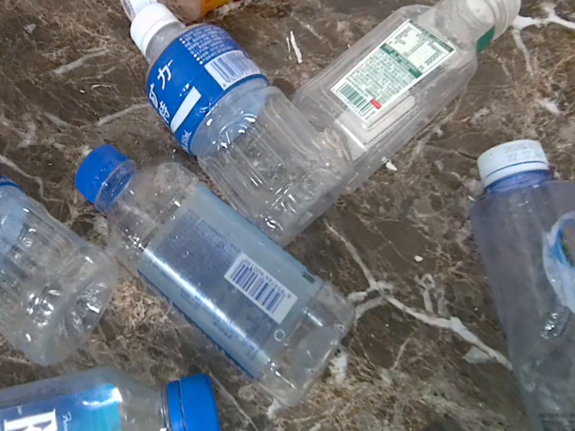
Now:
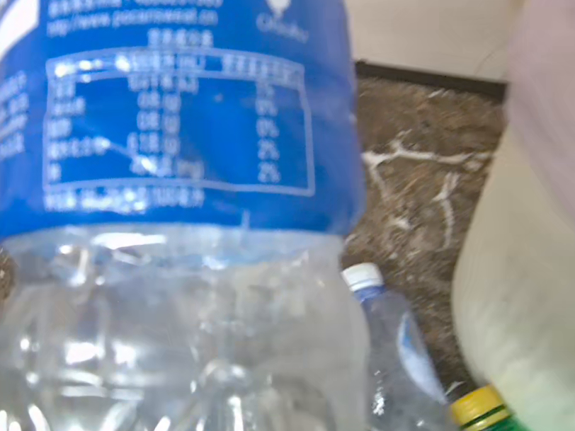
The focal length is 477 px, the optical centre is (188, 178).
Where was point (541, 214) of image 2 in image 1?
out of view
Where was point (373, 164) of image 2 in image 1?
[517, 27]
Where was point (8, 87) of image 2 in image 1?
moved
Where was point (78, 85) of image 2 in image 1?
moved
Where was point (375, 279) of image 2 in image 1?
[543, 162]
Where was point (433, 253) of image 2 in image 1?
out of view
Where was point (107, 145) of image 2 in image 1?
moved
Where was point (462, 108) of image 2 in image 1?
out of view
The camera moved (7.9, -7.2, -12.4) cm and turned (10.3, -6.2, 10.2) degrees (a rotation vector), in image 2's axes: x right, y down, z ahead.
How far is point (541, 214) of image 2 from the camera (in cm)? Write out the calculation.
Match in image 1: out of view, so can't triangulate
Estimated depth ~ 19.7 cm
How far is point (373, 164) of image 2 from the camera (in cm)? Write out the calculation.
Match in image 1: (517, 27)
Lens distortion: small, but non-square pixels can throw off triangulation
Estimated depth ~ 45.5 cm
